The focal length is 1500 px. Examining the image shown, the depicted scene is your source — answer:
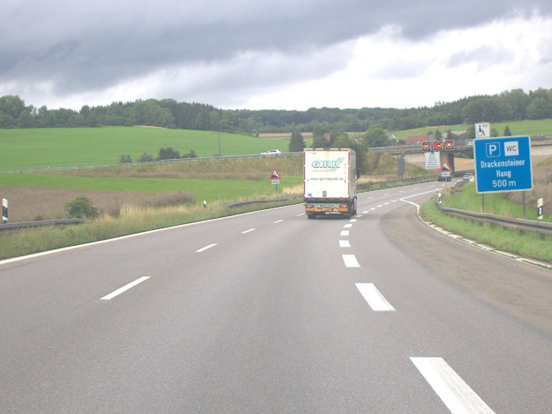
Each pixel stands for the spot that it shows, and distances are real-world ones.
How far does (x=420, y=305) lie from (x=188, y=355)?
22.7 ft

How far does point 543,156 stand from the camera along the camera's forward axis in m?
65.7

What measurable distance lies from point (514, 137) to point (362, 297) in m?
45.0

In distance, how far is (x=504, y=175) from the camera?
216 ft

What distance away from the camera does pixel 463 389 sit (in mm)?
11888

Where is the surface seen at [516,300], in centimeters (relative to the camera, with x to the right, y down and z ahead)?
(346, 133, 2152)

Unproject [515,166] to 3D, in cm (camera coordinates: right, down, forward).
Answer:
(1052, -178, 6579)

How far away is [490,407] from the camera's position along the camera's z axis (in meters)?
10.9

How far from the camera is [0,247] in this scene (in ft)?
110

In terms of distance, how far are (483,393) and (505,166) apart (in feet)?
181

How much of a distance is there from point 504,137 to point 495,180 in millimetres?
1938

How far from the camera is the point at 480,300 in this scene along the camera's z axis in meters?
21.5

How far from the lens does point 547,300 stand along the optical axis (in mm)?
21330

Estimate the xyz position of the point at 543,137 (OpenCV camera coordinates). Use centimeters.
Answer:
(1176, -305, 6576)

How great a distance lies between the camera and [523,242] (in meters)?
39.7

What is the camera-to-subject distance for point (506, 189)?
65942 millimetres
